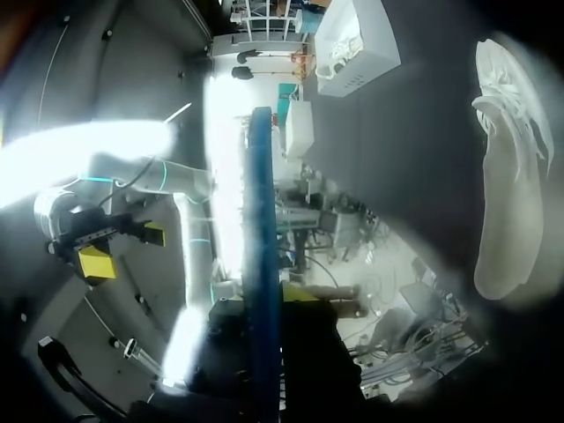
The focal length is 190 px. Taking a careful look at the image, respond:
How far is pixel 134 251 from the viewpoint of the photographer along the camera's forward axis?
2.313m

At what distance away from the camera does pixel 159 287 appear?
111.81 inches

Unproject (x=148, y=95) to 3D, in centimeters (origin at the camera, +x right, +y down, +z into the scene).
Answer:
(-225.4, -209.6, 221.8)

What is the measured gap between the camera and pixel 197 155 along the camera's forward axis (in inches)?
161.77

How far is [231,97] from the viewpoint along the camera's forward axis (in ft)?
12.483

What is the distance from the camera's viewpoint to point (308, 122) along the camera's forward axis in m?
1.099

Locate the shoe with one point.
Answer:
(507, 168)

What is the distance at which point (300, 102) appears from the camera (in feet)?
3.571

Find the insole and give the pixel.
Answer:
(262, 239)

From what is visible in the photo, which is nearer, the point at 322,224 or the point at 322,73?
the point at 322,73

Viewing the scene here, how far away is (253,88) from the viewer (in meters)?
3.771

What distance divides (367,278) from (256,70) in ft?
16.073

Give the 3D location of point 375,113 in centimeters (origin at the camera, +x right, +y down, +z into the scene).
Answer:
(27.1, -27.2, 39.6)

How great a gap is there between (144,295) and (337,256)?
3.296 metres

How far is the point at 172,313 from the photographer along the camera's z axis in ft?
9.950

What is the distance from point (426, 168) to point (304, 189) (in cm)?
313.1

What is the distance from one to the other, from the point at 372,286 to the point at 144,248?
3.394 metres

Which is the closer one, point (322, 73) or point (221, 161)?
point (322, 73)

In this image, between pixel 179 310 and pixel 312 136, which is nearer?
pixel 312 136
